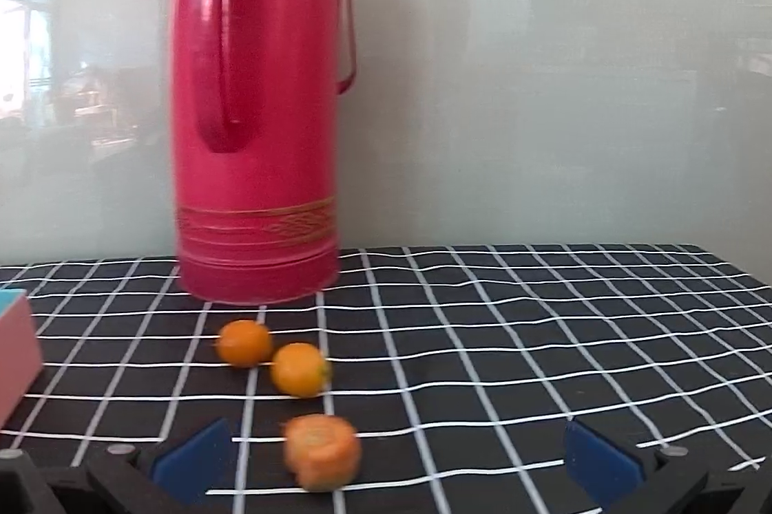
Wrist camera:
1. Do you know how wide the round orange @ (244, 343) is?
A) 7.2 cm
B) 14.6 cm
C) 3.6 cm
C
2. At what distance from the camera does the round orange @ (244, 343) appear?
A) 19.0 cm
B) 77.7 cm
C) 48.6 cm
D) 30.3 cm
D
